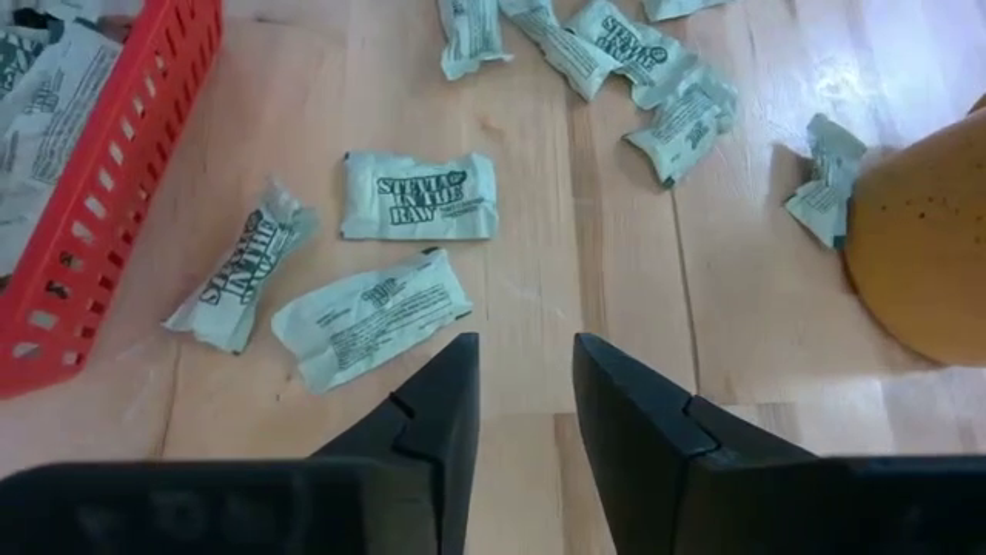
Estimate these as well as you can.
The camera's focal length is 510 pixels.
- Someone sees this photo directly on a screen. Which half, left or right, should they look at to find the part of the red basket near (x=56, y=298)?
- Left.
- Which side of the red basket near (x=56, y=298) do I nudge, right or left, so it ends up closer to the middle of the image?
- Left.
